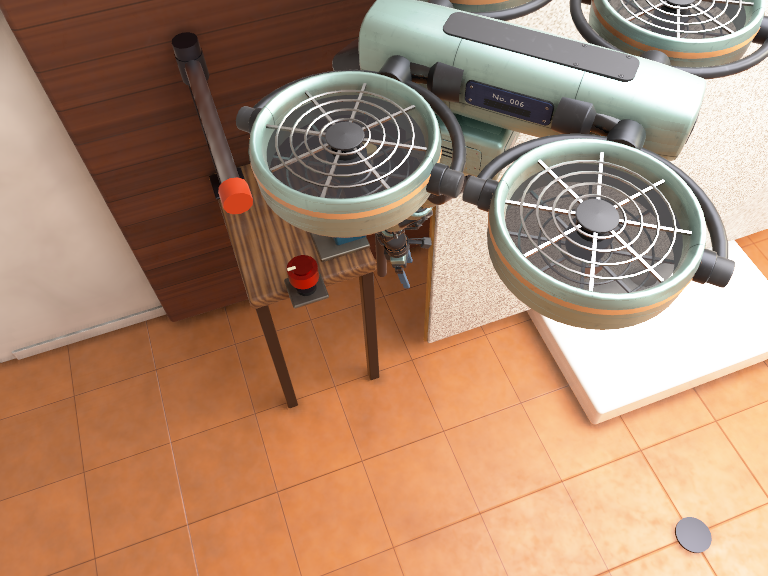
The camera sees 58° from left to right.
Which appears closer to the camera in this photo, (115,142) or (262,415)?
(115,142)

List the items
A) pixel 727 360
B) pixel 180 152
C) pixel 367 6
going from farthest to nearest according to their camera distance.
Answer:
pixel 727 360 → pixel 180 152 → pixel 367 6

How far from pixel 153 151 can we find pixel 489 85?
1.488 metres

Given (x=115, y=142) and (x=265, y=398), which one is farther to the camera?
(x=265, y=398)

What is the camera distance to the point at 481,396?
8.874 ft

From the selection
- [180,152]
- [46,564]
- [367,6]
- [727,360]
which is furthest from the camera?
[727,360]

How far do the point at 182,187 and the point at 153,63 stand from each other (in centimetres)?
49.2

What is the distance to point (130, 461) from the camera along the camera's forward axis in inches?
101.88

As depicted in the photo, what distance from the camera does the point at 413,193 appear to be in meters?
0.842

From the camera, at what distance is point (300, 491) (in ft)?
8.240

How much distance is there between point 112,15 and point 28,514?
1.784 metres

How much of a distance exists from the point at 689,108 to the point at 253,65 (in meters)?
1.453

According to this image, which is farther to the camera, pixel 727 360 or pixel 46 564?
pixel 727 360

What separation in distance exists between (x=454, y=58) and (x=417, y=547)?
189.5cm

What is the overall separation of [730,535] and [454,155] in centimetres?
214.4

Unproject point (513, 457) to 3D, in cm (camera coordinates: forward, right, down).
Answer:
(256.6, 48.4, 63.4)

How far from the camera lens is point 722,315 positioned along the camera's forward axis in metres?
2.736

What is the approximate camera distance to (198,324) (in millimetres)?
2915

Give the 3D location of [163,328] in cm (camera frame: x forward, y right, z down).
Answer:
(290.7, -93.4, 17.2)

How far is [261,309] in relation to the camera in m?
2.084

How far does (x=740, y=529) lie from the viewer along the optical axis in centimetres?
240.5

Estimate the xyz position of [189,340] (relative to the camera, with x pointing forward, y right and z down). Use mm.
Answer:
(2873, -814, 220)

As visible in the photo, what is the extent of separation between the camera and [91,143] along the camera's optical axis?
80.36 inches
